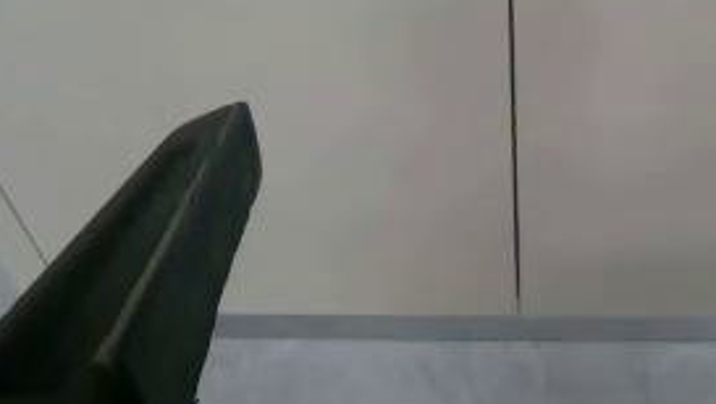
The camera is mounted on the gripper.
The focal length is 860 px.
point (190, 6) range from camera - 56.4 centimeters
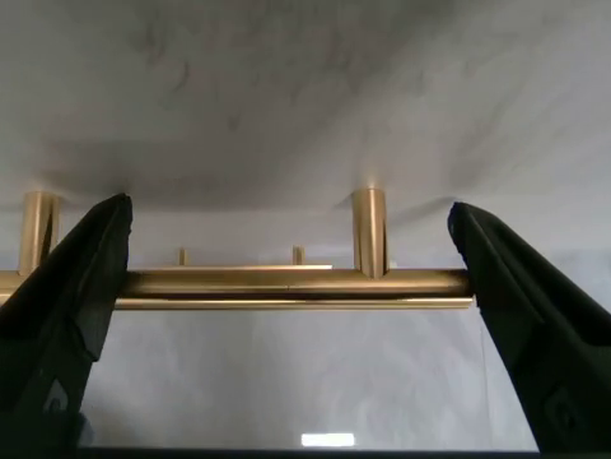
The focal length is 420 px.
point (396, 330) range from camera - 55.0 centimeters
